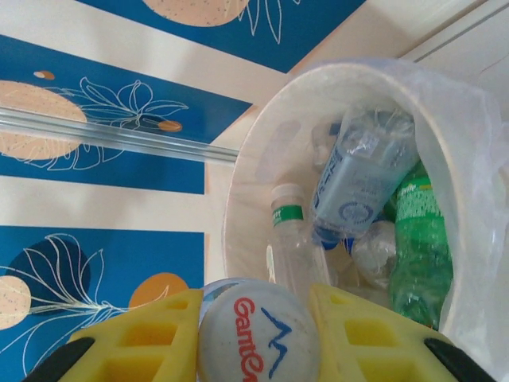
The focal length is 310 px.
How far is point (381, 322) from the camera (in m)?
0.070
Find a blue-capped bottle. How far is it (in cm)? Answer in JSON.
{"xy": [374, 154], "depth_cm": 23.0}
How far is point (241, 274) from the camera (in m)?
0.349
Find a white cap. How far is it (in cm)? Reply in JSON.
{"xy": [289, 189], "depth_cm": 36.1}
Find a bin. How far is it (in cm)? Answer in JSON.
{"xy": [462, 141], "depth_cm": 14.3}
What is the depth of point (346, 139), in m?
0.240
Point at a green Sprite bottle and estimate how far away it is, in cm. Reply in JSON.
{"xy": [421, 276], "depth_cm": 20.1}
